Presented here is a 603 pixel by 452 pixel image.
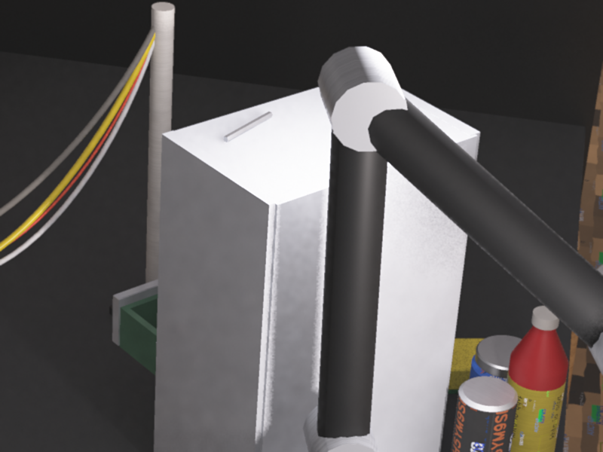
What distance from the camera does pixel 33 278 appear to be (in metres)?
2.38

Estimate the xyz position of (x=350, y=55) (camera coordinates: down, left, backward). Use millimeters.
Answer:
(-152, -44, -1608)

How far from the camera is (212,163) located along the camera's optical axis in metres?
1.79

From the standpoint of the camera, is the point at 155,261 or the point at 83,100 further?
the point at 83,100

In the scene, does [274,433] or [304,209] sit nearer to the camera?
[304,209]

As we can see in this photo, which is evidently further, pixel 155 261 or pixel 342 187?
pixel 155 261

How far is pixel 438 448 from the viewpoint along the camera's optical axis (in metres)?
2.08

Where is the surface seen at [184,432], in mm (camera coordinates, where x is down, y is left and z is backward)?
(225, 128, -1976)

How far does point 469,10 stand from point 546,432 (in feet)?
3.14

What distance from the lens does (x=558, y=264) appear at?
1522 millimetres

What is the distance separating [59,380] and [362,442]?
21.68 inches

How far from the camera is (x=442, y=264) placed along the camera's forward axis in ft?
6.36

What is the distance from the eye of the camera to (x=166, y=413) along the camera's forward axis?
2.00m

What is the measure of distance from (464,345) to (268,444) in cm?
43.9

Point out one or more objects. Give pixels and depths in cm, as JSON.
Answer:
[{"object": "bottle", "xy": [538, 384], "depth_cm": 200.9}]

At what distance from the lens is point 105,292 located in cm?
236.3

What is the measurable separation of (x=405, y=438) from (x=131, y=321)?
336 mm

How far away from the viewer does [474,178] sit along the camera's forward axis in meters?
1.55
